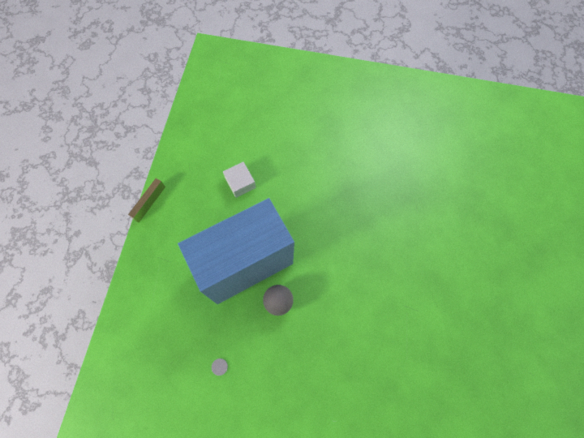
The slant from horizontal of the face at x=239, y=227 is 0 degrees.
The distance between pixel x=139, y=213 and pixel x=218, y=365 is 25.4 centimetres.
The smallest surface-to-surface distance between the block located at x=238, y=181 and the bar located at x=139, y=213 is 9.6 centimetres.
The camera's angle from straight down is 19 degrees.
